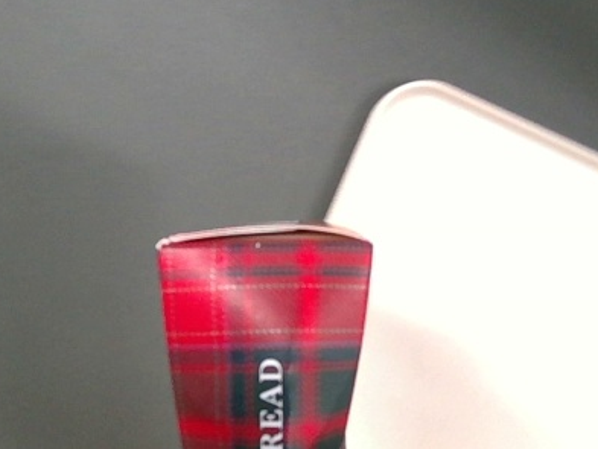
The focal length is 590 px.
If I'm looking through this camera, how far away is the spot at pixel (265, 140)? Report lengths in centimetres.
37.5 cm

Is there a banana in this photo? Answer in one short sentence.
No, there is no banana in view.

Which object has the greater depth, the spot at pixel (327, 323) or the spot at pixel (352, 2)?
the spot at pixel (352, 2)

distance from the tartan box at pixel (265, 393) to the spot at pixel (265, 140)? Report lengths in centimetres.
28.8 cm

What depth does the camera see the tartan box at pixel (265, 393) at? Report lengths in centimetres.
9.9 cm

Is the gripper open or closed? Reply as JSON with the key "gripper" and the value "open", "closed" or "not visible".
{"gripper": "not visible"}

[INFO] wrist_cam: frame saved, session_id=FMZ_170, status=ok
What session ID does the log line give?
FMZ_170

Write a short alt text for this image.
Patterned carton beside a pale, round-cornered object

